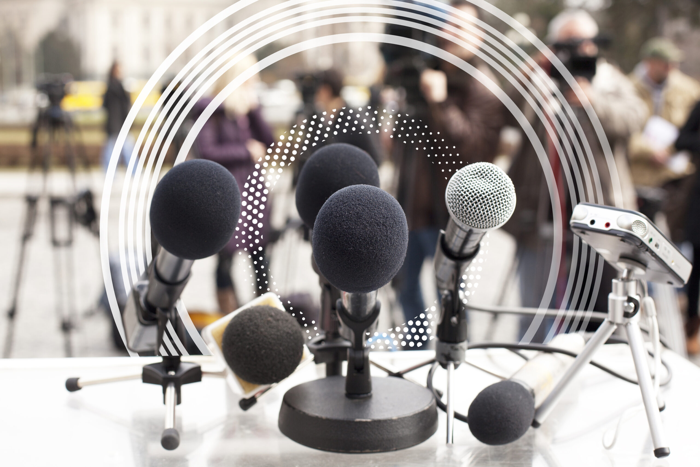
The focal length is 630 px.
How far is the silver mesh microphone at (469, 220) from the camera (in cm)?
70.3
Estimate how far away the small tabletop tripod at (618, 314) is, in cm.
73.6
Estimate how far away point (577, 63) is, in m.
1.43
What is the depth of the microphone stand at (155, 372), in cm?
77.8
